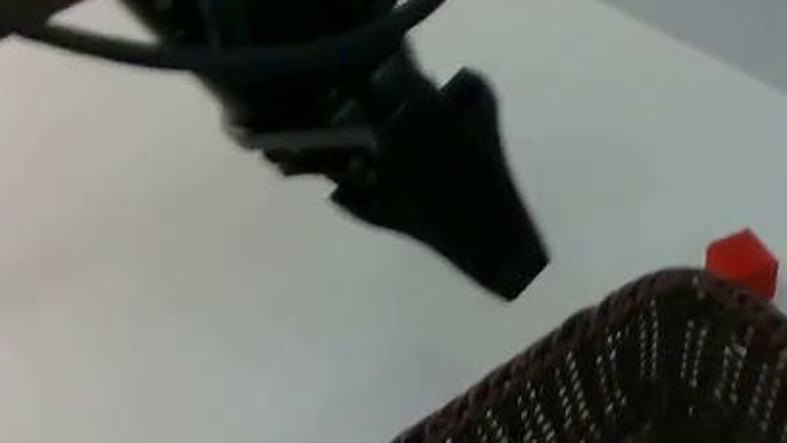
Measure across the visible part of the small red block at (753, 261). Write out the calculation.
Real size ≈ 3.7 cm
Edges: (714, 242), (776, 273)
Apparent size = √((776 − 714)² + (273 − 242)²) = 69 px
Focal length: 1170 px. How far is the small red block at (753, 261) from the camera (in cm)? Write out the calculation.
Depth = focal length × real size ÷ apparent size = 1170 × 3.7 ÷ 69 = 62.7 cm
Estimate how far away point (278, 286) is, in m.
0.664
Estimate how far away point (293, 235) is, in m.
0.693
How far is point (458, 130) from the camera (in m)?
0.331
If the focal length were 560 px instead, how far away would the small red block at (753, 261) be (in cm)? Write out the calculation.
Depth = focal length × real size ÷ apparent size = 560 × 3.7 ÷ 69 = 30.0 cm
